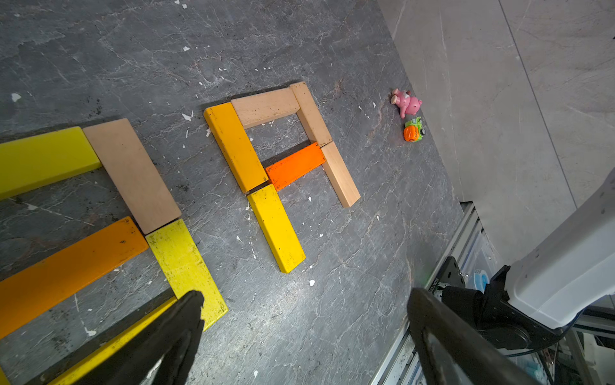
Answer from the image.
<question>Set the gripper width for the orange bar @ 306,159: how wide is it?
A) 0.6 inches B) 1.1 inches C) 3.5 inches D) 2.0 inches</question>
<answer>B</answer>
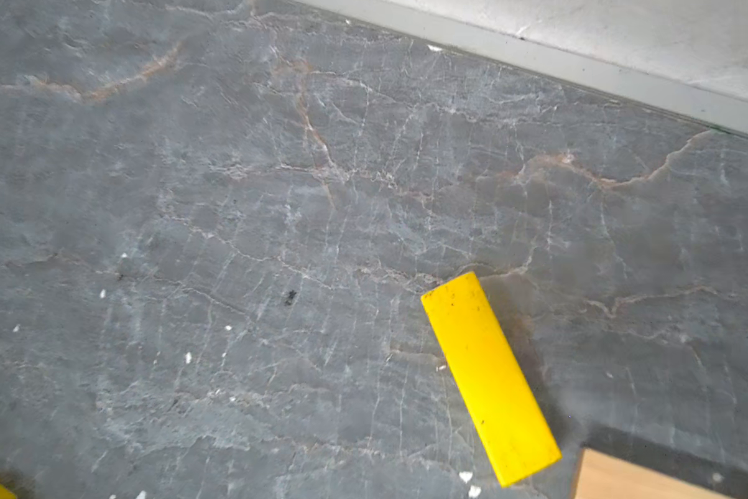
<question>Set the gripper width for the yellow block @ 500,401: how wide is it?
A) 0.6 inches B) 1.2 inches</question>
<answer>B</answer>
